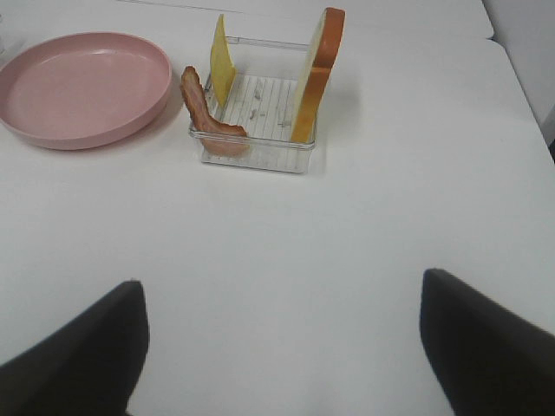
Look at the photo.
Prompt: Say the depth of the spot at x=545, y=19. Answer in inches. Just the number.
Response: 21.5

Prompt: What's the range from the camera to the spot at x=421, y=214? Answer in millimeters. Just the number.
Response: 446

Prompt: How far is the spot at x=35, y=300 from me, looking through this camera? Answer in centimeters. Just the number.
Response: 36.9

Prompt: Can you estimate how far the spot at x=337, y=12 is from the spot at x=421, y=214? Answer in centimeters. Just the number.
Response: 22.0

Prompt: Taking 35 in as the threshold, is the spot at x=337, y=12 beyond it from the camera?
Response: Nope

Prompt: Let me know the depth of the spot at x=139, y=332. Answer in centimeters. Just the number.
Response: 11.2

